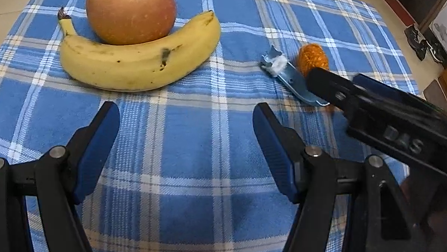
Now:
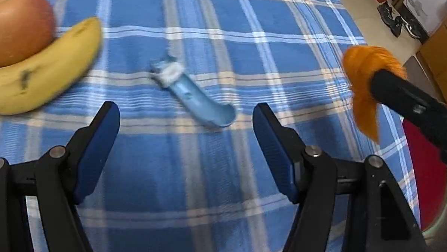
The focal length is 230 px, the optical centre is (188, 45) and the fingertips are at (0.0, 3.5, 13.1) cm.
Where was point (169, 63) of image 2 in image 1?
[276, 56]
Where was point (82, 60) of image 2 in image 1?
[211, 46]
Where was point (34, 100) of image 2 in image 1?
[169, 77]
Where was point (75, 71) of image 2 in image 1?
[206, 54]
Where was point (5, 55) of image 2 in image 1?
[137, 33]
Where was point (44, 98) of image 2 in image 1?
[177, 76]
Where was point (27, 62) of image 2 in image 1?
[159, 42]
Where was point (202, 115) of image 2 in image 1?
[304, 98]
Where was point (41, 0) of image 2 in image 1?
out of view
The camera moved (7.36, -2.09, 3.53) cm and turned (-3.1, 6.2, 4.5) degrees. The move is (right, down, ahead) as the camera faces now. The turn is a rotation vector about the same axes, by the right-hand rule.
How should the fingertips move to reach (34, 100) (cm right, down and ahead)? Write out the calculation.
In image 1: (169, 77)
Lens distortion: too large to triangulate
Depth ≈ 12.5 cm
Right of the camera ≈ -10.3 cm
Down from the camera ≈ 3.7 cm
Offset = (right, down, depth) - fingertips = (-10.3, 3.7, 12.5) - (0.0, 3.5, 13.1) = (-10.3, 0.2, -0.6) cm
Between the fingers? no
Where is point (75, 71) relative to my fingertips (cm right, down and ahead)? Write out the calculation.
In image 1: (206, 54)
Lens distortion: too large to triangulate
Depth ≈ 14.7 cm
Right of the camera ≈ -8.0 cm
Down from the camera ≈ 1.8 cm
Offset = (right, down, depth) - fingertips = (-8.0, 1.8, 14.7) - (0.0, 3.5, 13.1) = (-8.0, -1.7, 1.6) cm
Between the fingers? no
